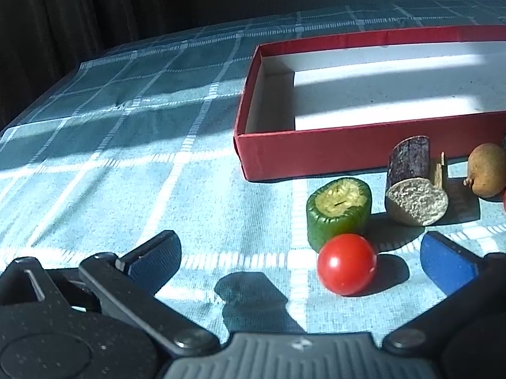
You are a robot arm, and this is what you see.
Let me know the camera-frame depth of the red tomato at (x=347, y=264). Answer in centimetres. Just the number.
14.4
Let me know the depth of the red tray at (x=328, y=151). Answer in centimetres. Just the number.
22.0
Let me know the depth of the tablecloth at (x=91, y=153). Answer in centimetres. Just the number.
29.4
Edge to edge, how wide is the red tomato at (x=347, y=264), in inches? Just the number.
1.0
